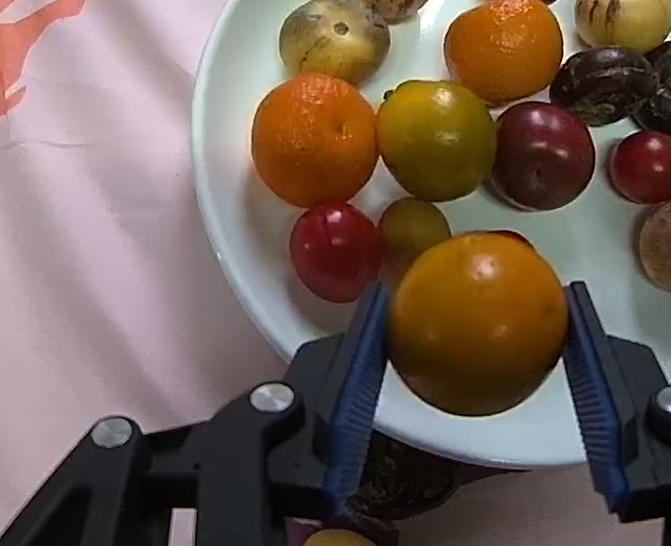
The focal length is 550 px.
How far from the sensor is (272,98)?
175mm

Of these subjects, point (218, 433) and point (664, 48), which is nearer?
point (218, 433)

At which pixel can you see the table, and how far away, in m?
(27,304), 0.195 m

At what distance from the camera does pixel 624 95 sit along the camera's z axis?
18.1cm

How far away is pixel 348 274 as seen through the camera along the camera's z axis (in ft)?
0.57

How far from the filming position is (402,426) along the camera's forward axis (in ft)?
0.53

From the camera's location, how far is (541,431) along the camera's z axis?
171 millimetres

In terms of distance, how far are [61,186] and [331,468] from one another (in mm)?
178

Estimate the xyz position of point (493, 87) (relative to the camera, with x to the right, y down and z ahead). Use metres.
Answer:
(0.058, -0.068, 0.188)

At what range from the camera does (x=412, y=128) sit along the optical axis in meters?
0.17

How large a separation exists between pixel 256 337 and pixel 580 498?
136 millimetres

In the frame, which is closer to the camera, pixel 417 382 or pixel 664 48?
pixel 417 382

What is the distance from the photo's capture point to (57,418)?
0.618 ft

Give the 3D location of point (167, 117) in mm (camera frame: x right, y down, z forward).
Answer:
(-71, -59, 211)

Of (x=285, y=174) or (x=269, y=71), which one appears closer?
(x=285, y=174)

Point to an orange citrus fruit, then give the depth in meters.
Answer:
[478,322], 0.099 meters

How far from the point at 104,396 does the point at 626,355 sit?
0.17 meters

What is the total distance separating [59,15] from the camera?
218 millimetres

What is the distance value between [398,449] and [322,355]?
0.285 feet

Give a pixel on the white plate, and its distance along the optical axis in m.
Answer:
(259, 9), 0.196 m

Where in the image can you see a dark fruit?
(402, 483)
